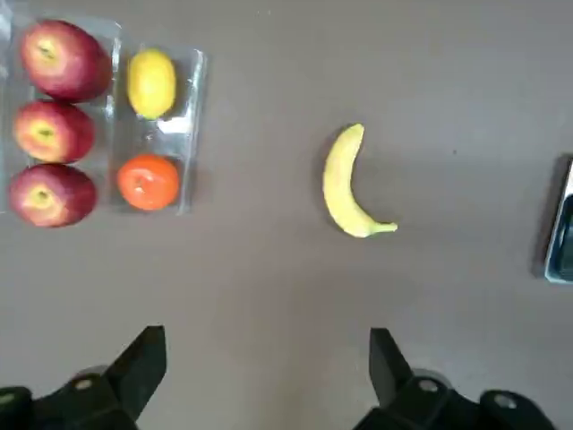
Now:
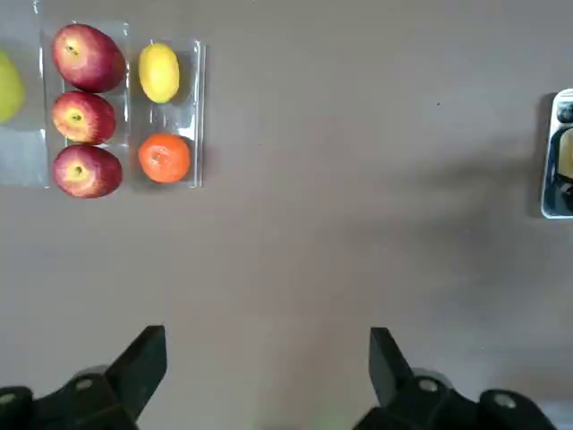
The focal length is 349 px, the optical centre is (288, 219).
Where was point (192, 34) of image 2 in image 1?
[195, 44]
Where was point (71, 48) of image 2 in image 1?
[44, 51]
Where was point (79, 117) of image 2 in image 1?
[48, 132]
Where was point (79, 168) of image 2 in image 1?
[42, 194]
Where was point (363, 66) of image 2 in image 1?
[381, 102]
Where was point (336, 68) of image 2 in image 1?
[352, 100]
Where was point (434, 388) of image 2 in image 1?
on the gripper
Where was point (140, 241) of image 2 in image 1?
[110, 266]
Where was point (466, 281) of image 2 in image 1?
[461, 337]
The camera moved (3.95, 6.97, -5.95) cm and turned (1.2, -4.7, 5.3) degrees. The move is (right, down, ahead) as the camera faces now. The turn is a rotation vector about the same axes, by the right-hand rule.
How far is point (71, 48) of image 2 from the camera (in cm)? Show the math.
In image 1: (44, 51)
Lens distortion: small
Without the rotation = (44, 51) rotated by (-1.2, 4.7, -5.3) degrees = (73, 89)
Parallax in y = 89 − 48 = 41 px
Pixels from centre = 89 − 219 = -130 px
Depth = (focal length × move down − pixels from centre × move ahead) ÷ parallax = (349 × 6.97 − (-130) × (-5.95)) ÷ 41 = (2432.53 − 773.5) ÷ 41 = 1659.03 ÷ 41 = 40.5 cm
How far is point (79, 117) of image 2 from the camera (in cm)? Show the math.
In image 1: (48, 132)
Lens distortion: small
Without the rotation = (48, 132) rotated by (-1.2, 4.7, -5.3) degrees = (83, 164)
Parallax in y = 164 − 117 = 47 px
Pixels from centre = 164 − 219 = -55 px
Depth = (focal length × move down − pixels from centre × move ahead) ÷ parallax = (349 × 6.97 − (-55) × (-5.95)) ÷ 47 = (2432.53 − 327.25) ÷ 47 = 2105.28 ÷ 47 = 44.8 cm
